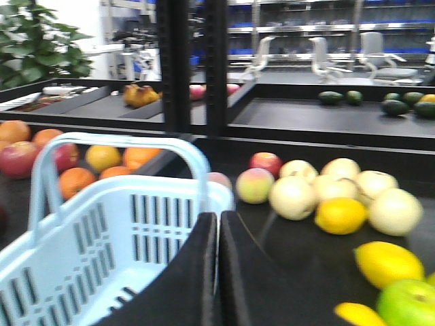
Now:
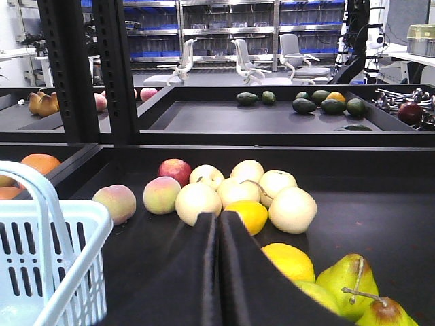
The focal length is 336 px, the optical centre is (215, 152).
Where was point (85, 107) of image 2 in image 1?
[182, 100]
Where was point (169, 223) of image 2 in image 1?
[261, 212]
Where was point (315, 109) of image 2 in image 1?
[407, 112]
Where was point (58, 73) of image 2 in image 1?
[164, 66]
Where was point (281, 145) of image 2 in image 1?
[374, 146]
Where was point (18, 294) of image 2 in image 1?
[138, 259]
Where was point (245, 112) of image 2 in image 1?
[329, 111]
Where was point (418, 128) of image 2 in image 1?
out of view
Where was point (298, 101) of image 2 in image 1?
[388, 102]
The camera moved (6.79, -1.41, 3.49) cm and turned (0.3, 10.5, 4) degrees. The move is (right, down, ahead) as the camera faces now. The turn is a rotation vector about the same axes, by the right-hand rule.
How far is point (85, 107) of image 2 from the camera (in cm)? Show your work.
In image 1: (182, 100)
Lens distortion: small
Corrected for the turn = (182, 100) rotated by (-0.3, -10.5, -4) degrees = (114, 105)
Parallax in x = 114 - 85 = 29 px
Pixels from centre = 114 - 215 = -101 px
Depth = (focal length * move right - pixels from centre * move ahead) / parallax = (336 * 6.79 - (-101) * 3.49) / 29 = (2281.44 - (-352.49)) / 29 = 2633.93 / 29 = 90.8 cm
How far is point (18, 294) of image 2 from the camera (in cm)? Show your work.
In image 1: (138, 259)
Lens distortion: small
Corrected for the turn = (138, 259) rotated by (-0.3, -10.5, -4) degrees = (78, 275)
Parallax in x = 78 - 18 = 60 px
Pixels from centre = 78 - 215 = -137 px
Depth = (focal length * move right - pixels from centre * move ahead) / parallax = (336 * 6.79 - (-137) * 3.49) / 60 = (2281.44 - (-478.13)) / 60 = 2759.57 / 60 = 46.0 cm
